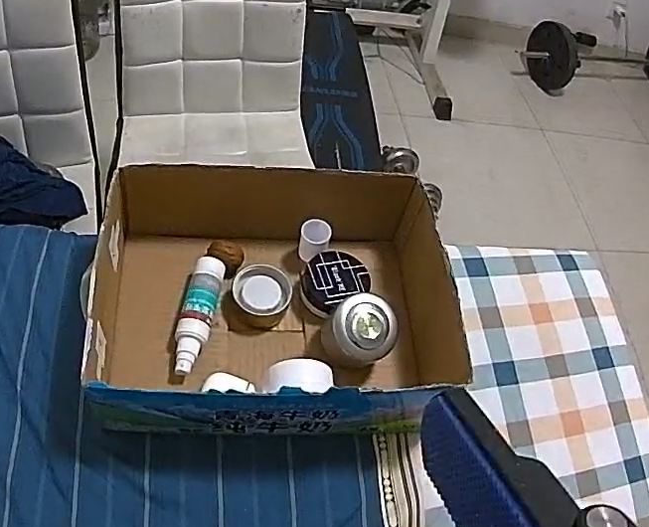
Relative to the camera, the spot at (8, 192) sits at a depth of 0.963 metres.
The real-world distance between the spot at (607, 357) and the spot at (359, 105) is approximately 1.332 metres.
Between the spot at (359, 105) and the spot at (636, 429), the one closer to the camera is the spot at (636, 429).
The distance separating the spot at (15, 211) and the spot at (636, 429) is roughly 1.015 metres.
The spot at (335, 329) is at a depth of 0.590 metres.
